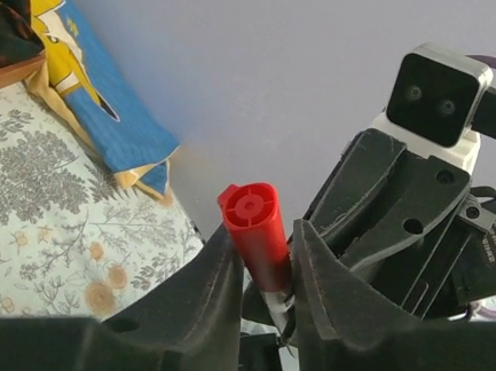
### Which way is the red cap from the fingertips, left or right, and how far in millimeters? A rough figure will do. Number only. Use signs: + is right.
-4

